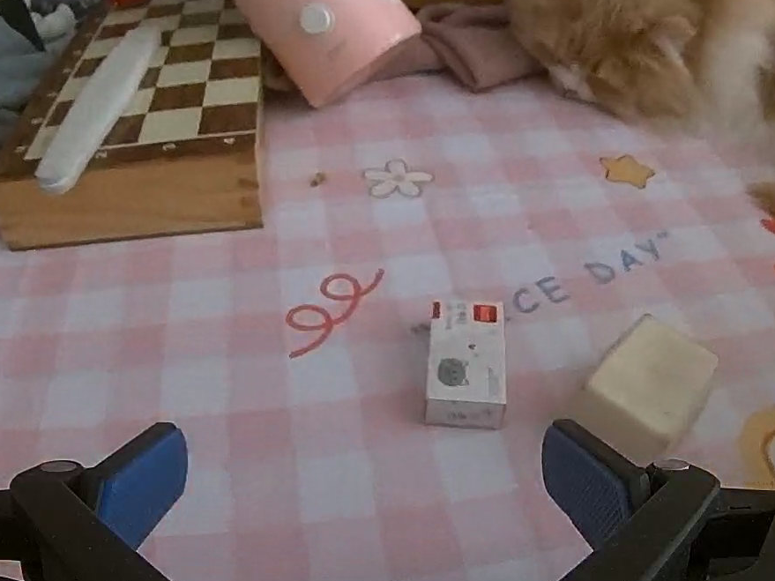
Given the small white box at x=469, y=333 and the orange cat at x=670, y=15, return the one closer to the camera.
The small white box
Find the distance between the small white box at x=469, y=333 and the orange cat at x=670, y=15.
27.1 cm
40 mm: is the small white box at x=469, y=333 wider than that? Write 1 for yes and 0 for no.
0
